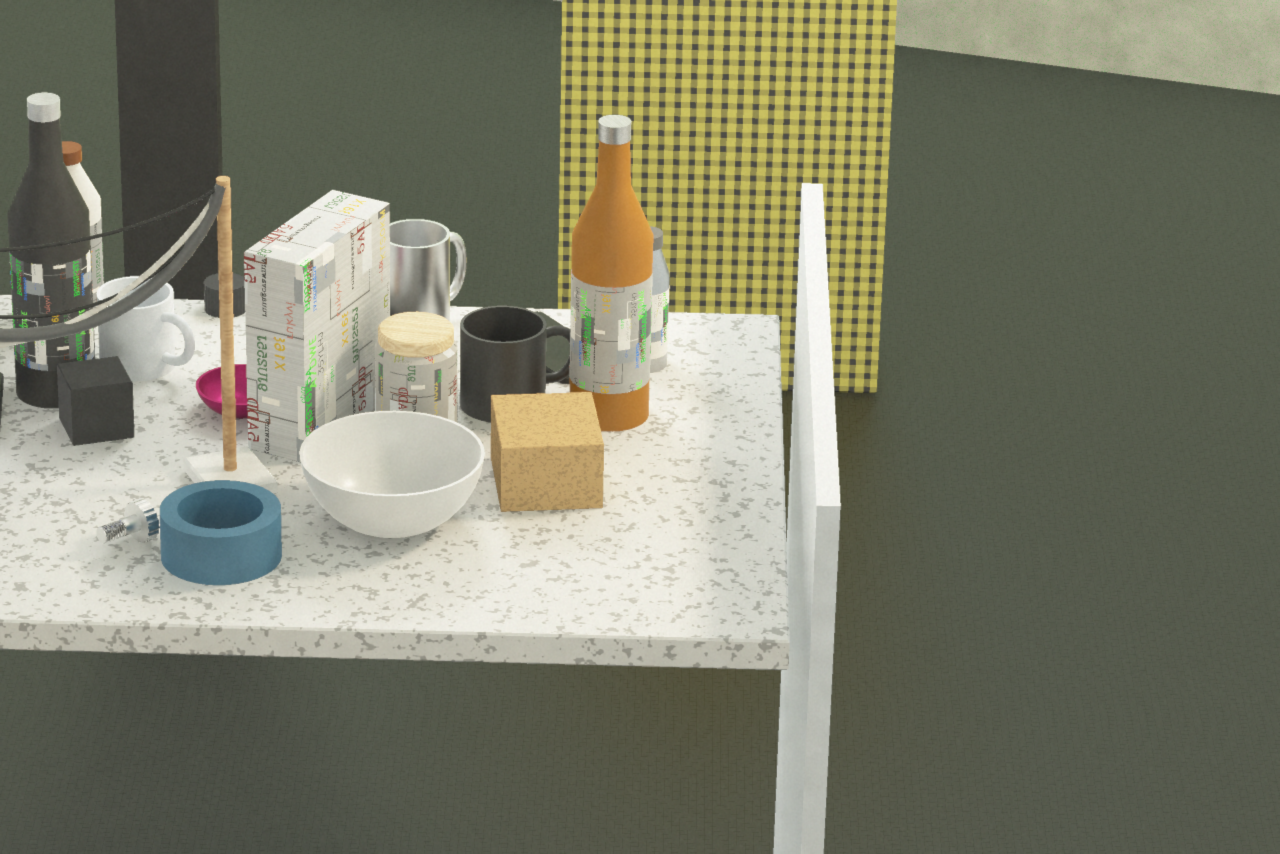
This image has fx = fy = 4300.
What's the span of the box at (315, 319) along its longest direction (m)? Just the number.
0.21
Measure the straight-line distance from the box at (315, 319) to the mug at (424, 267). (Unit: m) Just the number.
0.25
